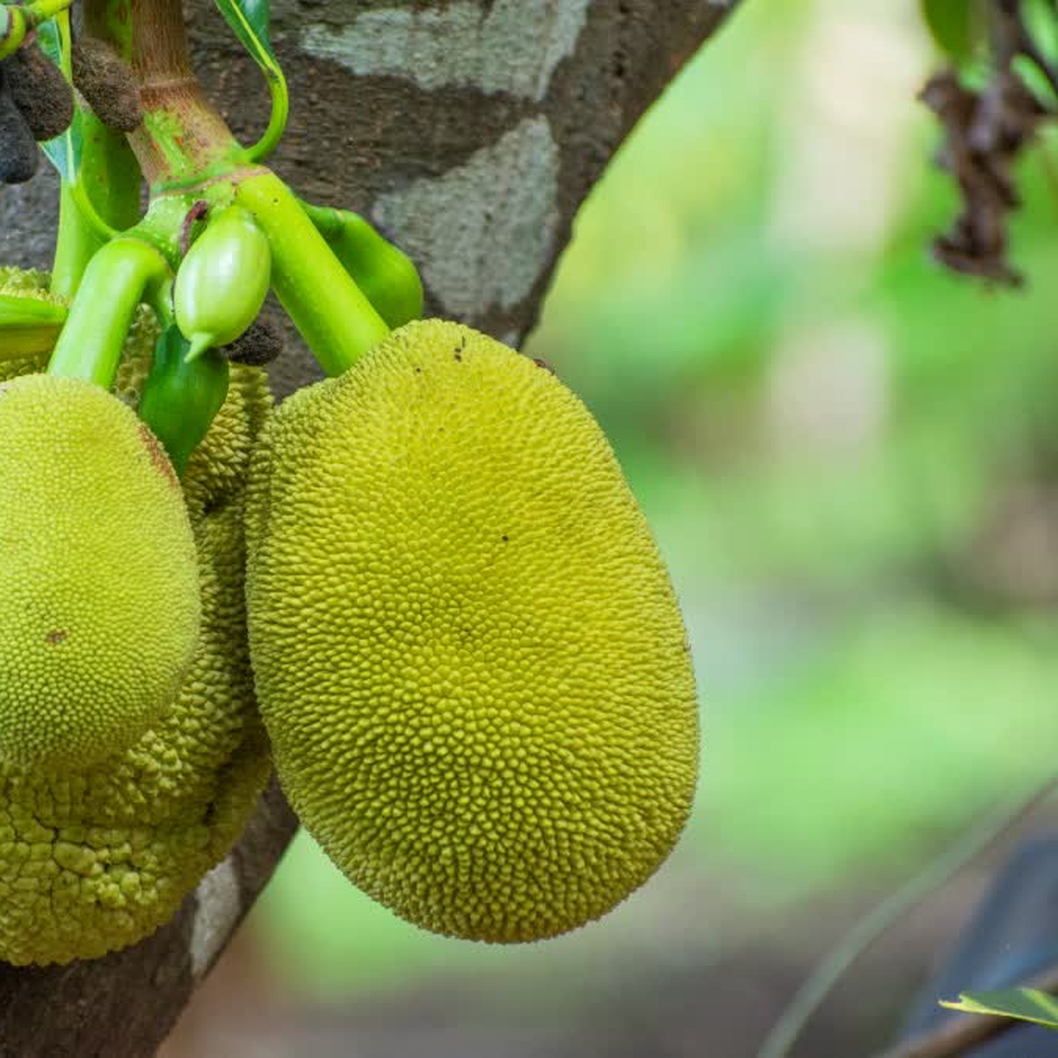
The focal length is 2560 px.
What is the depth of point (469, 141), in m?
1.417
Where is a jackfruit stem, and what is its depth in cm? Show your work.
Location: (311, 278)
Endpoints: (254, 176), (356, 358)
Apparent span = sqrt((356 - 254)^2 + (358 - 176)^2) = 209 px
Actual span ≈ 9.6 cm
Distance = focal length * actual span / apparent span = 2560 * 9.6 / 209 = 117.6 cm
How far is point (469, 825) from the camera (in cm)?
110.2
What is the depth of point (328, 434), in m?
1.139
